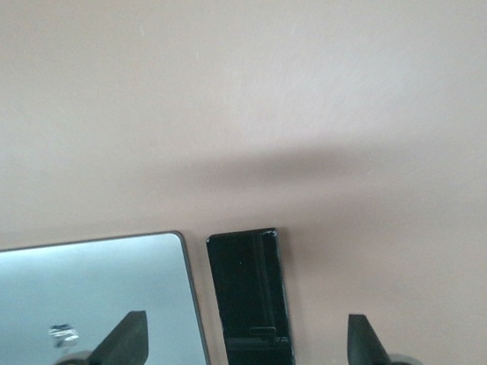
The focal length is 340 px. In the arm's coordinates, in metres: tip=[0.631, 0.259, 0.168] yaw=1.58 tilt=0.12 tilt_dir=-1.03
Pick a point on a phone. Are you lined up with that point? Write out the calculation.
Phone: at (245, 354)
Spot straight below the gripper: (277, 230)
Offset right in the image ≈ -0.035 m
Offset up in the image ≈ -0.134 m
Image right, in the arm's axes = (cos(yaw), sin(yaw)) = (cos(1.58), sin(1.58)) = (-0.009, 1.000)
Image up, in the arm's axes = (-sin(yaw), cos(yaw)) = (-1.000, -0.009)
Move = offset right · image right + offset up · image up = -0.035 · (-0.009, 1.000) + (-0.134) · (-1.000, -0.009) = (0.134, -0.034) m
Target = tip + move = (0.631, 0.259) + (0.134, -0.034) = (0.765, 0.225) m
Length of the move = √(0.134² + (-0.034)²) = 0.138 m
Lined up (within 0.02 m)? 0.138 ≥ 0.02, so no
